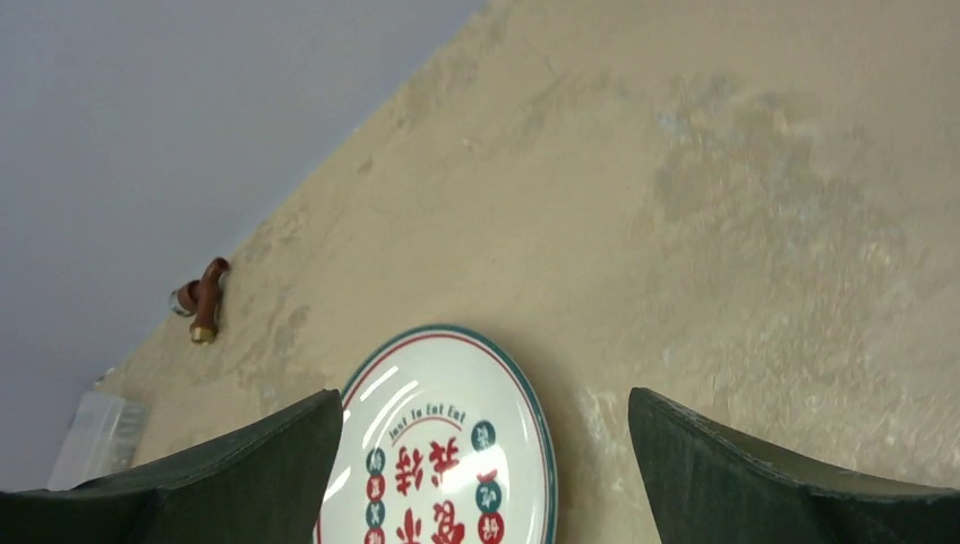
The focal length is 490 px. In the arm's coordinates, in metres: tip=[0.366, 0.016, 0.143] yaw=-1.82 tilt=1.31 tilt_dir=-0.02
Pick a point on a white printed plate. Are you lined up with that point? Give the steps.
White printed plate: at (445, 475)
Where the gripper would land if lowered straight down: (656, 449)
Offset right in the picture ≈ -0.130 m
Offset up in the picture ≈ -0.002 m
Picture right, in the arm's axes = (cos(yaw), sin(yaw)) = (cos(-1.82), sin(-1.82)) = (-0.247, -0.969)
Picture up, in the arm's axes = (-sin(yaw), cos(yaw)) = (0.969, -0.247)
Move = offset right × picture right + offset up × picture up = -0.130 × (-0.247, -0.969) + (-0.002) × (0.969, -0.247) = (0.030, 0.126) m
Goal = tip + move = (0.366, 0.016) + (0.030, 0.126) = (0.396, 0.142) m
Distance to move = √(0.030² + 0.126²) = 0.130 m
Lined up (within 0.02 m)? 0.130 ≥ 0.02, so no
